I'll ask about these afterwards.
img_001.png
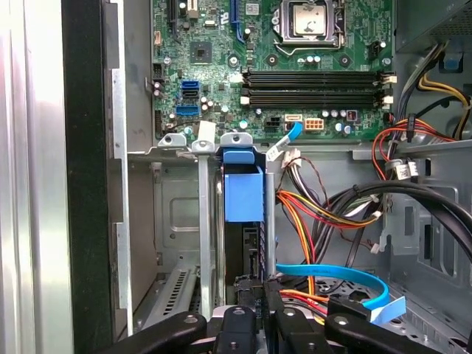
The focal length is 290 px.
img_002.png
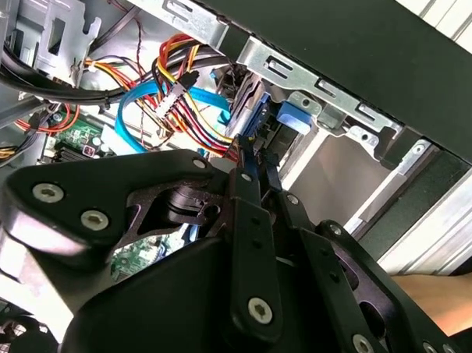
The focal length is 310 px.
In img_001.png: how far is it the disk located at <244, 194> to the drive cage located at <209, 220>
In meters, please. 0.025 meters.
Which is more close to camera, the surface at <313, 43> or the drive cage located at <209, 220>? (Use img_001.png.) The drive cage located at <209, 220>.
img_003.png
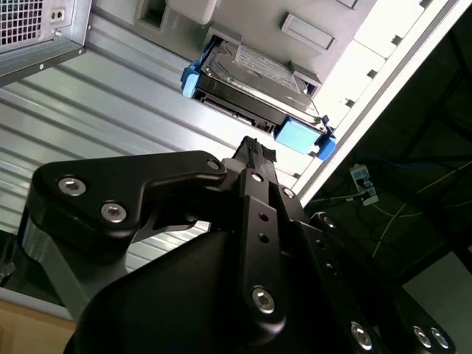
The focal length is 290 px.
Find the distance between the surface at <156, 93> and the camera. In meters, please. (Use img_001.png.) 0.285 meters.
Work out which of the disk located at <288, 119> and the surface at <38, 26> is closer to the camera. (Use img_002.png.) The disk located at <288, 119>.
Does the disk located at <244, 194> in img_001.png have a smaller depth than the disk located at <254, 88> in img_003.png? Yes.
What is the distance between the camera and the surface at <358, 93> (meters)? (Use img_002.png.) 0.134 meters.
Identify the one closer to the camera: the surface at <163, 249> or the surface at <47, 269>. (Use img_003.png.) The surface at <47, 269>.
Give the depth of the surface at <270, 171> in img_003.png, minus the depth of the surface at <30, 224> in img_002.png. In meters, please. 0.082 meters.
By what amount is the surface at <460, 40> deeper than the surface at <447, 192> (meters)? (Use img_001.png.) 0.055 meters.
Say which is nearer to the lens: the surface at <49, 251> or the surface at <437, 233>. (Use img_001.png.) The surface at <437, 233>.
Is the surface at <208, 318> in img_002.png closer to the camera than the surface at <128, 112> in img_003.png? Yes.
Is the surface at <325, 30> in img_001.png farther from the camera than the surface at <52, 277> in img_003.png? Yes.
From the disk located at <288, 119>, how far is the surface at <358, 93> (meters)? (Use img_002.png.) 0.034 meters.
